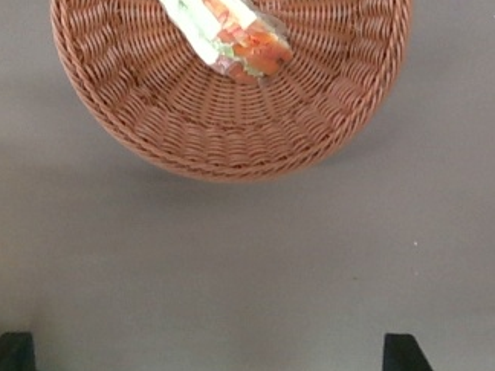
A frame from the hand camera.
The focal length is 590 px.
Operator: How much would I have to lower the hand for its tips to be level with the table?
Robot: 40.8 centimetres
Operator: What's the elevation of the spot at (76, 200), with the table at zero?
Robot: 0.0 centimetres
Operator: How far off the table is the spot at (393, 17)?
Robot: 5.3 centimetres
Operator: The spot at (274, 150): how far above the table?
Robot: 4.2 centimetres
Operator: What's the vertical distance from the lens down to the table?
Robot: 54.3 centimetres
